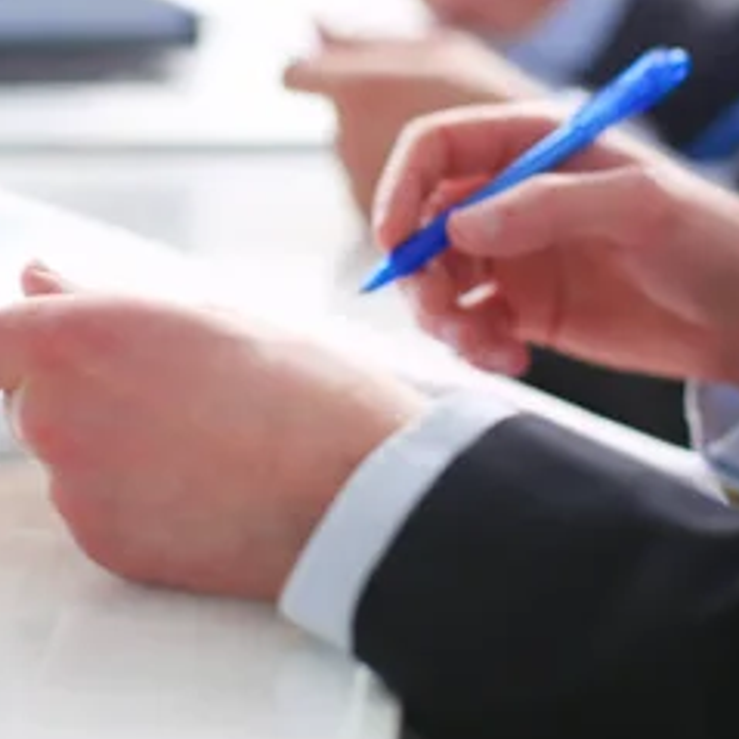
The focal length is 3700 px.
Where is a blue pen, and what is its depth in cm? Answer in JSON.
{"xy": [548, 153], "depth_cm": 111.6}
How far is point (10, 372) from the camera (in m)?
0.977
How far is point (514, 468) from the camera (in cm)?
96.1
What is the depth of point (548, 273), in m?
1.190
